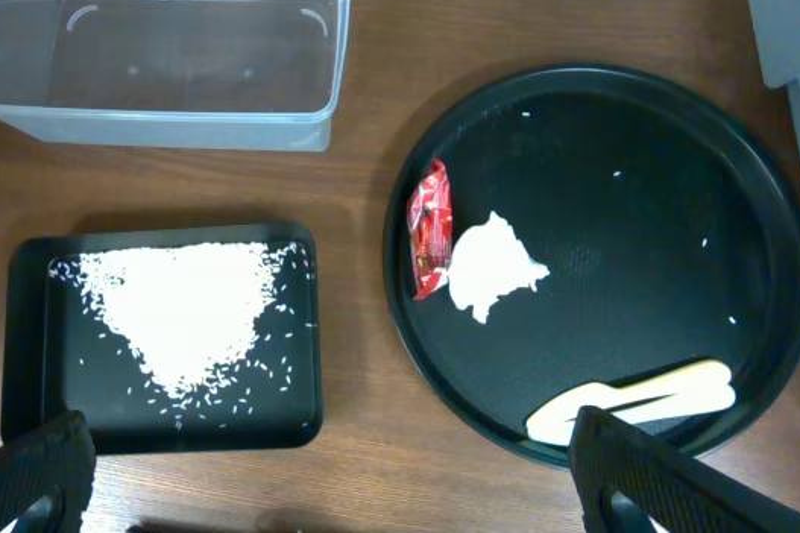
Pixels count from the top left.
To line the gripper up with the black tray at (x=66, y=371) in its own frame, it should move 24.4 cm left and 21.3 cm down.
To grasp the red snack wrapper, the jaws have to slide right.
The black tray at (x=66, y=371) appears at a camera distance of 44.3 cm.
